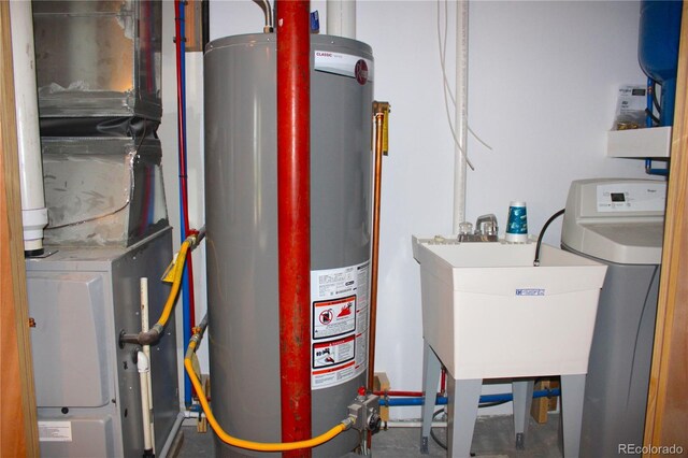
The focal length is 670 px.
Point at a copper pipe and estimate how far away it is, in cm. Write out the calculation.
Position in the image: (374, 252)
Opposite edges: (370, 389), (381, 112)
Apparent size = √((381 − 370)² + (389 − 112)²) = 277 px
True size ≈ 87.0 cm
Depth = focal length × true size / apparent size = 670 × 87.0 / 277 = 210.4 cm
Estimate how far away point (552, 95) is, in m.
2.53
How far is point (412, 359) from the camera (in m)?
2.61
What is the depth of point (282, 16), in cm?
162.9
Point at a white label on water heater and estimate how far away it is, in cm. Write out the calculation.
Position in the image: (339, 325)
Opposite edges: (333, 385), (343, 268)
Apparent size = √((343 − 333)² + (385 − 268)²) = 117 px
True size ≈ 33.7 cm
Depth = focal length × true size / apparent size = 670 × 33.7 / 117 = 193.0 cm
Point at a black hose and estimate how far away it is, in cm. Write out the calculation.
Position in the image: (543, 233)
Opposite edges: (533, 265), (561, 209)
Apparent size = √((561 − 533)² + (265 − 209)²) = 63 px
True size ≈ 22.2 cm
Depth = focal length × true size / apparent size = 670 × 22.2 / 63 = 236.1 cm
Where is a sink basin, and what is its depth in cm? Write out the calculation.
Position in the image: (507, 308)
Opposite edges: (421, 290), (593, 325)
Apparent size = √((593 − 421)² + (325 − 290)²) = 176 px
True size ≈ 51.7 cm
Depth = focal length × true size / apparent size = 670 × 51.7 / 176 = 196.8 cm
